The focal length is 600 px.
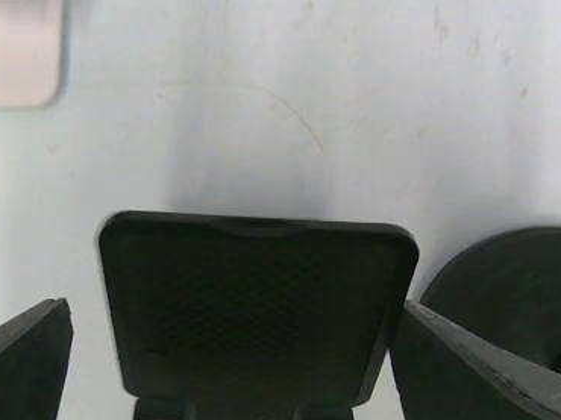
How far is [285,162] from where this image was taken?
25.3cm

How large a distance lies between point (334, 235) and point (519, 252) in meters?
0.143

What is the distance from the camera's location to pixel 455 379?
0.106 metres

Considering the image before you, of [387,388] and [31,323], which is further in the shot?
[387,388]

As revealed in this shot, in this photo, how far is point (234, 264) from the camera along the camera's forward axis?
130mm

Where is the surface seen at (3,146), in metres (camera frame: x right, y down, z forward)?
(-0.118, -0.027, 0.246)

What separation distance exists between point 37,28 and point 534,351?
0.243 meters

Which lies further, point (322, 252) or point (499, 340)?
point (499, 340)

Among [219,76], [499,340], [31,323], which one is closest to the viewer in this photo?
[31,323]

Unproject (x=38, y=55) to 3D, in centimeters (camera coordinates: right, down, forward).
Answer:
(-10.3, -6.6, 24.8)

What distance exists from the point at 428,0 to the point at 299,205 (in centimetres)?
10.7

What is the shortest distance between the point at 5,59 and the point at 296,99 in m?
0.125

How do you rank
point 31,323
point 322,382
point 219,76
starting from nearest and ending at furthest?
point 31,323 < point 322,382 < point 219,76

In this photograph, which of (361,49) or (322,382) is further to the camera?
(361,49)

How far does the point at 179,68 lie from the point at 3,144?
0.269 feet

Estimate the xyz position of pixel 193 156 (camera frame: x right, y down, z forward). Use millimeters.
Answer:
(-37, -22, 251)

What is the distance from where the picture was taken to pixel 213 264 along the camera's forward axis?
0.426 feet

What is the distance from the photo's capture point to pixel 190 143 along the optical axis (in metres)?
0.252

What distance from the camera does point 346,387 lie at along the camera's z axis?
6.30 inches

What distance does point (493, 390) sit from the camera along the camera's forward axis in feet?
0.297

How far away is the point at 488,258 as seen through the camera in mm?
243

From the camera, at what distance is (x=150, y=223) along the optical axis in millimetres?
122

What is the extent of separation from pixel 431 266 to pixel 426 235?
13 mm
